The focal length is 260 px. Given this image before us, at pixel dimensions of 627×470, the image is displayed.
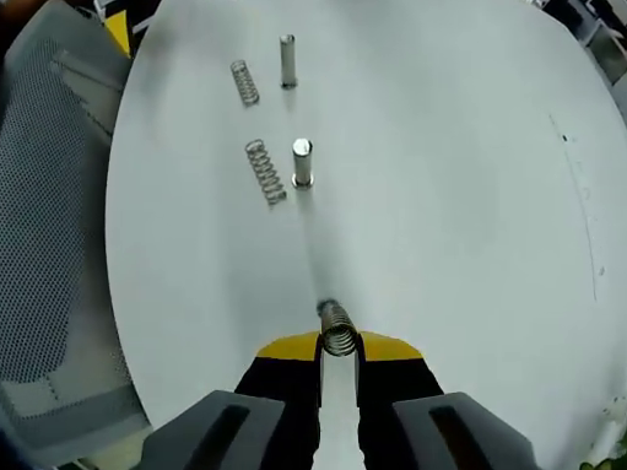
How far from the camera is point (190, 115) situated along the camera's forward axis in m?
0.20

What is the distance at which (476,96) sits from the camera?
22.0 cm

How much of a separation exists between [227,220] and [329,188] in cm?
8.0

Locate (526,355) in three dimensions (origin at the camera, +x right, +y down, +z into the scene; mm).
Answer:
(209, 125, 173)

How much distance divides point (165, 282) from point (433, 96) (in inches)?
11.74

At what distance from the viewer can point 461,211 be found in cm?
19.5

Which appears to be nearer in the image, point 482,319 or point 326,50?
point 482,319

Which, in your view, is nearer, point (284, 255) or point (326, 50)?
point (284, 255)

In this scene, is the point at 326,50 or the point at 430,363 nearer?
the point at 430,363

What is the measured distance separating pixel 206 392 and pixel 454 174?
10.82 inches

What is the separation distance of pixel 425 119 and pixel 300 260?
17.0 centimetres

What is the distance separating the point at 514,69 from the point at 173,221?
0.47 m

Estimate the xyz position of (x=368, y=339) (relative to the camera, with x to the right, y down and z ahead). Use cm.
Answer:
(2.3, 4.5, 10.3)

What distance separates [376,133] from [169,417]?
1.008 ft

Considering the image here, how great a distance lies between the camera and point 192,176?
19.3 centimetres

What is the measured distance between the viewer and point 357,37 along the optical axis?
0.742 ft

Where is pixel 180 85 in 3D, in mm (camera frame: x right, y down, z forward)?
(-139, -150, 209)

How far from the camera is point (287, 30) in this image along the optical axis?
0.23 metres

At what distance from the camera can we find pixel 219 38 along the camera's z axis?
0.22m

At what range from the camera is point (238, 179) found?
7.61 inches

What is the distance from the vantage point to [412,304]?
7.10 inches
